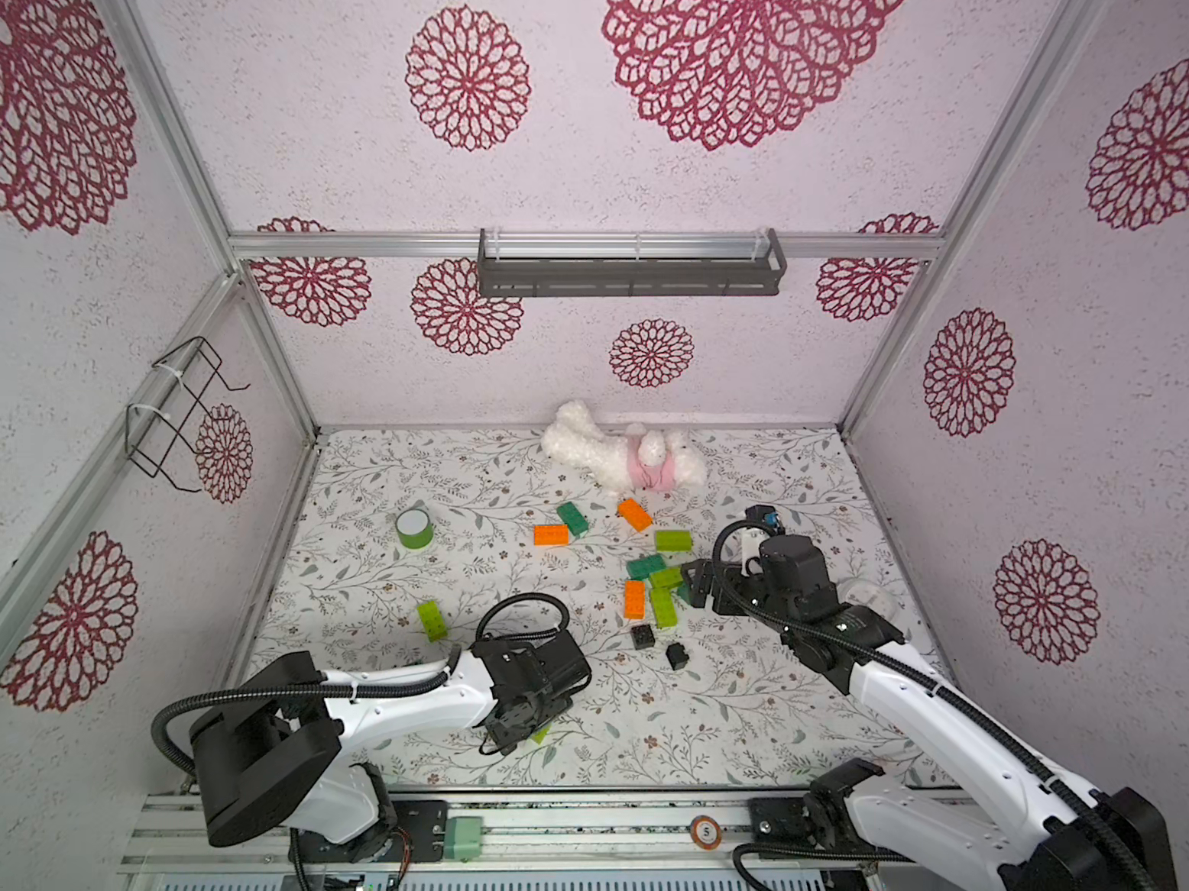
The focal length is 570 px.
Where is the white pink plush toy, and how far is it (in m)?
(634, 459), 1.047 m
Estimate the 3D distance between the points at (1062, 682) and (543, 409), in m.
0.964
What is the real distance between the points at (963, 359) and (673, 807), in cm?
84.8
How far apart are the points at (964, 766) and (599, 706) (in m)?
0.491
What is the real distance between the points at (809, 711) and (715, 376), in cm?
65.7
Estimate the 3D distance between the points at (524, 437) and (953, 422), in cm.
78.9
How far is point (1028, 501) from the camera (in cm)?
81.9
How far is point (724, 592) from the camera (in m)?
0.731
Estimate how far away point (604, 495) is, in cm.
111.9
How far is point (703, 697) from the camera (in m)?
0.873
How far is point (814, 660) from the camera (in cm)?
58.4
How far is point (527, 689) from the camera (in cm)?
60.6
